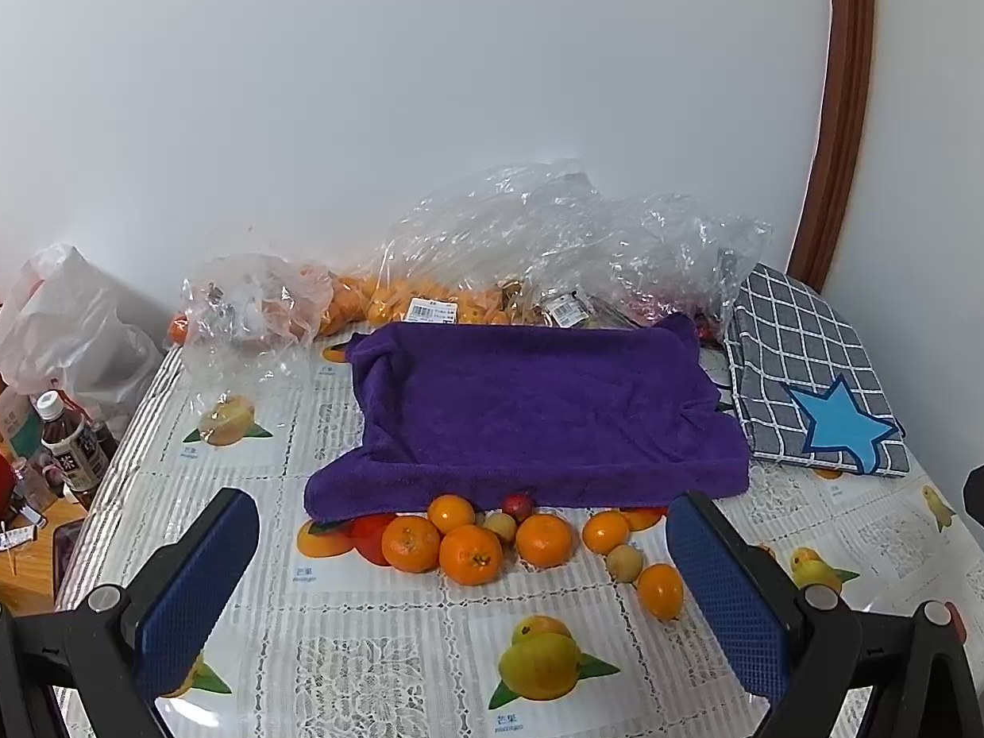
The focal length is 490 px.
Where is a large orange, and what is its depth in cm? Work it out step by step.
Location: (469, 550)
Opposite edges: (439, 555), (503, 555)
Size in pixels = 503 - 439 = 64 px
True size: about 4.2 cm
Depth = focal length * true size / size in pixels = 490 * 4.2 / 64 = 32.2 cm
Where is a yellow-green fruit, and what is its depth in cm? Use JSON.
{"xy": [540, 668], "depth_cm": 26.0}
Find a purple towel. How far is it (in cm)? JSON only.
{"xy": [482, 413], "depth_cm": 46.2}
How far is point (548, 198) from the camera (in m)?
0.600
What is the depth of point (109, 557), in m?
0.287
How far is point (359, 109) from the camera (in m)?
0.533
